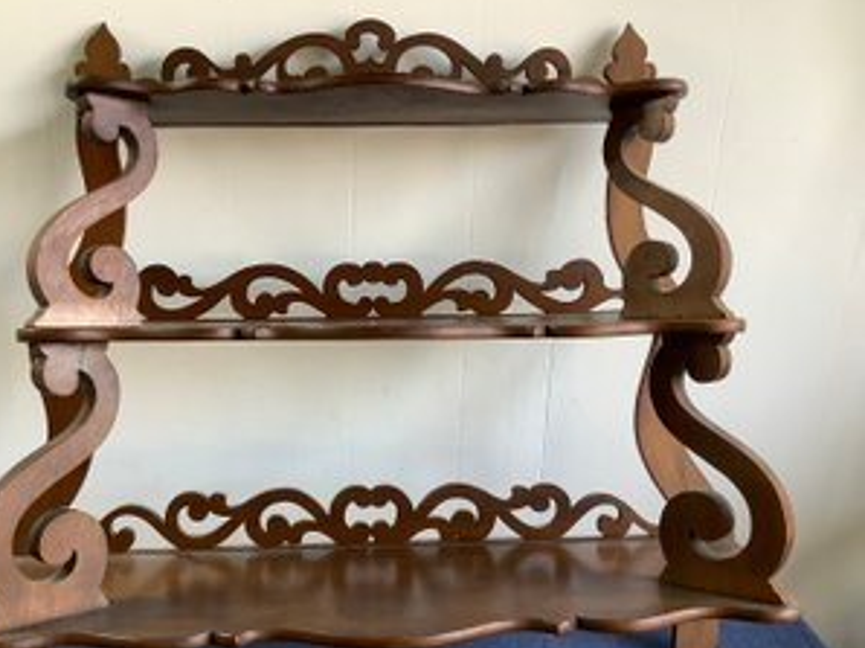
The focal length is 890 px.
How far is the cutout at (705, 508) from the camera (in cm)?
79.8
